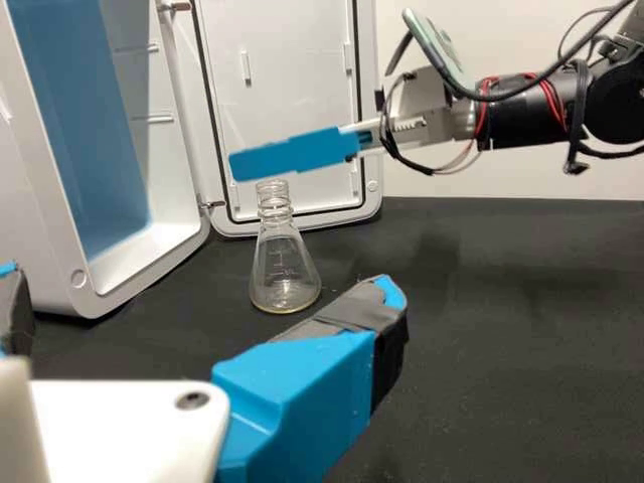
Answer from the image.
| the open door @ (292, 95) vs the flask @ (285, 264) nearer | The flask |
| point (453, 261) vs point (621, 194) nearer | Point (453, 261) |
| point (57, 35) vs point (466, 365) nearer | Point (466, 365) |
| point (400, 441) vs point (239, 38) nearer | Point (400, 441) |
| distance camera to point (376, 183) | 70.9cm |
